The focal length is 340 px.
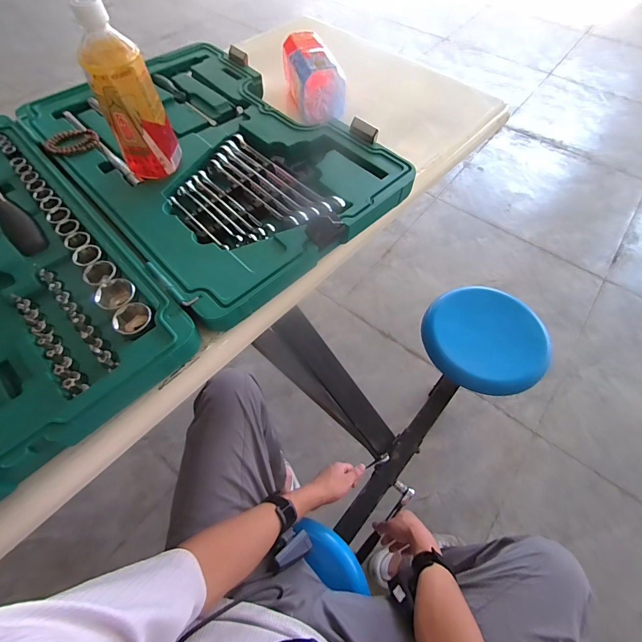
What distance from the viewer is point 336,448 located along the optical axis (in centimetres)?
105.2

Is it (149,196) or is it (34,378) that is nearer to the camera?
(34,378)

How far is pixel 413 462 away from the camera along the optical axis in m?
1.049

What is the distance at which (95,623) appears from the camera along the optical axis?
266 millimetres

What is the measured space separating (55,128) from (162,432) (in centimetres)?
85.5

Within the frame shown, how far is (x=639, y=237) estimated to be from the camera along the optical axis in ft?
5.132

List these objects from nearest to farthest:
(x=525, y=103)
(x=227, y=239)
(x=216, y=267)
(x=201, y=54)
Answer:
(x=216, y=267), (x=227, y=239), (x=201, y=54), (x=525, y=103)

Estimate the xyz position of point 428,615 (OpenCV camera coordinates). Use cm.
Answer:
(14.0, 38.1, 43.9)

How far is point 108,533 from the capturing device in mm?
934

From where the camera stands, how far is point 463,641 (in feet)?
1.300

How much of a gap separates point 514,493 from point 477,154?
1.664 metres

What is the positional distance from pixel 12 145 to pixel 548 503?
1.460 metres

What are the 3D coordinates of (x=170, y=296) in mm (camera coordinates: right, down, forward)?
(-167, -28, 378)

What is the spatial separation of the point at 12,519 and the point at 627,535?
1.404m

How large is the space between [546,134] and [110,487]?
2656mm

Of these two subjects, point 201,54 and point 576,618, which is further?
point 201,54

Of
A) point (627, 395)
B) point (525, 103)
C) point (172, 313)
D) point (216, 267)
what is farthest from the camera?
point (525, 103)

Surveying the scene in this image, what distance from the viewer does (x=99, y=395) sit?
0.324m

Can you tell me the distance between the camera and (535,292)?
1.383 meters

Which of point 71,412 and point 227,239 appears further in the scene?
point 227,239

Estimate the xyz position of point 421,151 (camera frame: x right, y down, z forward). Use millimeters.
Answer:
(172, -292, 584)

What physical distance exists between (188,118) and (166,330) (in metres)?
0.416

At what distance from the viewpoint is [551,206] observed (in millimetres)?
1622
